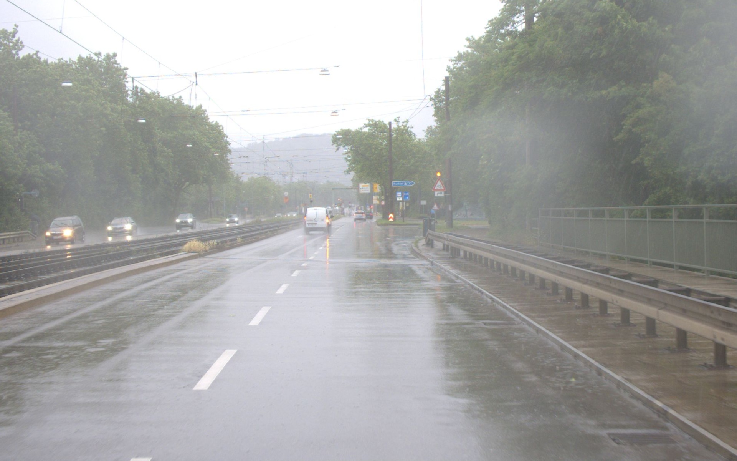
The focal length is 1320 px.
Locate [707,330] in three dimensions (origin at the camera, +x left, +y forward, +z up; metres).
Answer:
(-2.81, 10.82, -0.85)

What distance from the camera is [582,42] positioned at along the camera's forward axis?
4246 cm

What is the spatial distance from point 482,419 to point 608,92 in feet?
106

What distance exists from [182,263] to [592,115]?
16704mm

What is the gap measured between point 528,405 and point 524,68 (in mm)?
33946

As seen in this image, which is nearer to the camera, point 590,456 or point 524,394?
point 590,456

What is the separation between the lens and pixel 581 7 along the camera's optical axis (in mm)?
41857

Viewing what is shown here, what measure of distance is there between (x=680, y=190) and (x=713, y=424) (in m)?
28.3

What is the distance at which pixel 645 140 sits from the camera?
42080 millimetres

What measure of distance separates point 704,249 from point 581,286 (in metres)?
8.97

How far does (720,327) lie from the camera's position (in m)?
10.5

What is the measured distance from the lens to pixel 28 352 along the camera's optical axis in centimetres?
1374

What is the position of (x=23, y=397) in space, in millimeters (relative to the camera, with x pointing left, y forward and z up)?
(2774, 10656, -1375)

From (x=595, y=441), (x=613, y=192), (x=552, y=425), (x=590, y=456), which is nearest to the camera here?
(x=590, y=456)

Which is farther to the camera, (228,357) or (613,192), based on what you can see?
(613,192)

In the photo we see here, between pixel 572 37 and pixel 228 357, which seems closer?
pixel 228 357

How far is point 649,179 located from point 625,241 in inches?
502

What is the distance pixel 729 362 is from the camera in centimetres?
1138

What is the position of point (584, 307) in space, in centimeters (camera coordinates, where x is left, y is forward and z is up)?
(-303, 1820, -113)

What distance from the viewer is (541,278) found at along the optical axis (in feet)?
76.5

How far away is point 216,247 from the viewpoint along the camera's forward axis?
44.6 m

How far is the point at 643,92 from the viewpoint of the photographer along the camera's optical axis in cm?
3927

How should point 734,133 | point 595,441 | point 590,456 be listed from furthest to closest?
1. point 734,133
2. point 595,441
3. point 590,456
